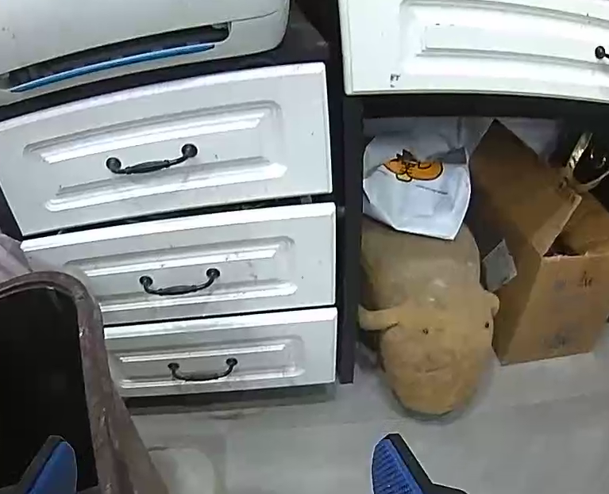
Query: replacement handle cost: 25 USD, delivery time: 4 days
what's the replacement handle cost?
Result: 25 USD
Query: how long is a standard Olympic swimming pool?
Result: An Olympic swimming pool is 50 metres long.
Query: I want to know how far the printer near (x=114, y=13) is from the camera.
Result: Approximately 42.5 cm.
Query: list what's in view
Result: White drawers with dark handles, part of a white machine on top, a tan stuffed animal, a white bag with an orange print, a cardboard box, a dark bin and two blue gripper tips.
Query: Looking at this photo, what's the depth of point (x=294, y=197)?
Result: That's 63.6 cm.
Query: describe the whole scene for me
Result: The camera looks down at white furniture with panelled drawers and dark handles, standing on a pale floor. An open space beside the drawers is used for storage, with a few items tucked inside. It looks like a slightly cluttered corner of a room.
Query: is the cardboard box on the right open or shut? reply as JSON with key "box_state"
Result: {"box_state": "open"}
